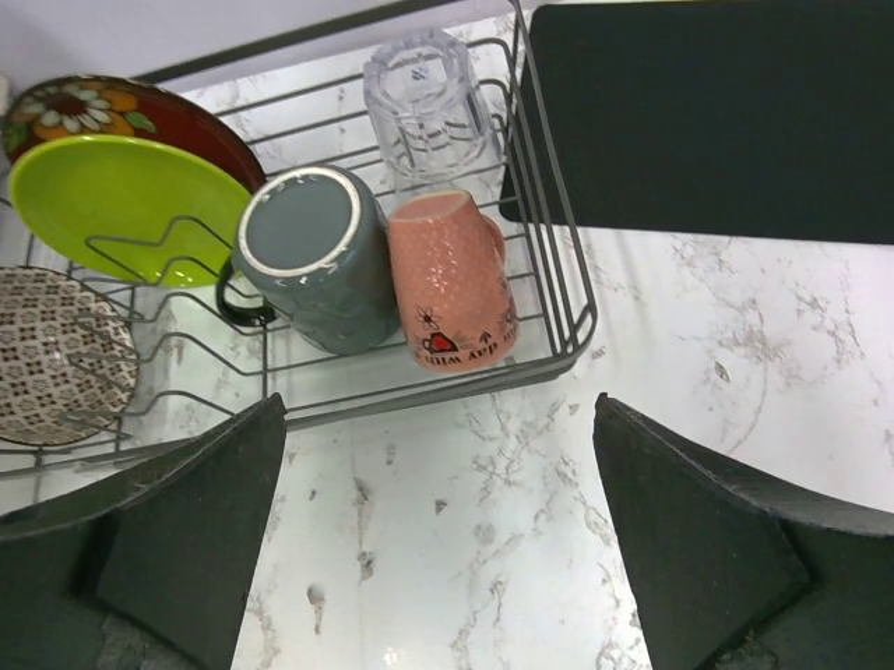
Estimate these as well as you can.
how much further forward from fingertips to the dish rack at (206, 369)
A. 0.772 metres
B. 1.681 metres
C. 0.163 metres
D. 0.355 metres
C
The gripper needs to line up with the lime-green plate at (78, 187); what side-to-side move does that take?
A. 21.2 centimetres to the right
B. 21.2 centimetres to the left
B
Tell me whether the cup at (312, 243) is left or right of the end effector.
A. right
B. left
B
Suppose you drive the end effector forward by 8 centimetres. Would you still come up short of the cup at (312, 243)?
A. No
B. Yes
B
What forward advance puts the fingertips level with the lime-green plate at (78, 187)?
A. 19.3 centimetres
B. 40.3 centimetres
A
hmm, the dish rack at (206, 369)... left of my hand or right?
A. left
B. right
A
